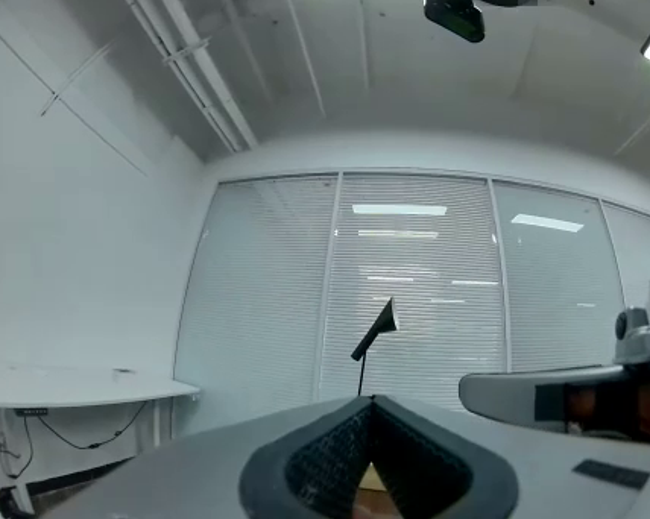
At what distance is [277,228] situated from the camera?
1.60 metres

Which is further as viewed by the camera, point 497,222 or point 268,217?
point 268,217

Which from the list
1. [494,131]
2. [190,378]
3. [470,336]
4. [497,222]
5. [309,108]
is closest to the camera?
[470,336]

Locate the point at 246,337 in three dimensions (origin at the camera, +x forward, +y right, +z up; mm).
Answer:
(1371, -496, -473)

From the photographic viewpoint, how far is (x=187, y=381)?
53.82 inches

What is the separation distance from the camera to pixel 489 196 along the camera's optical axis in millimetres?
1309

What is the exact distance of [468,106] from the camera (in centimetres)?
165.5

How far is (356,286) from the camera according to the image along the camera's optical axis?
1.32m

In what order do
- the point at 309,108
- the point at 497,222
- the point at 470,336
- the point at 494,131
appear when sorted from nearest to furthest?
the point at 470,336
the point at 497,222
the point at 494,131
the point at 309,108

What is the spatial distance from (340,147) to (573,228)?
185.0 cm

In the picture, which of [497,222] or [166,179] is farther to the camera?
[166,179]

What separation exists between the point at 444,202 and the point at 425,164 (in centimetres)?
33.9

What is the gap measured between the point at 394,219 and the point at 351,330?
2.437ft

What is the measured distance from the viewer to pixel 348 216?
4.936ft

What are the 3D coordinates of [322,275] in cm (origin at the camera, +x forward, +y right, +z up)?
(139.5, -1.5, -9.6)

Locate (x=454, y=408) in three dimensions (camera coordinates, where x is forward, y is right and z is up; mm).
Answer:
(930, 667, -793)

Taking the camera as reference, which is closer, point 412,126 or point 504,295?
point 504,295

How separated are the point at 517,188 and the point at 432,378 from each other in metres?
1.45

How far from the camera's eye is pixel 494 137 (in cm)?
147.9

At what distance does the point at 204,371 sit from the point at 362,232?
137.0 cm

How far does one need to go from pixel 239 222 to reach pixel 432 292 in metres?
1.41

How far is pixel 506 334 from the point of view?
38.41 inches

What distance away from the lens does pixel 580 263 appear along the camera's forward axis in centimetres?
97.5
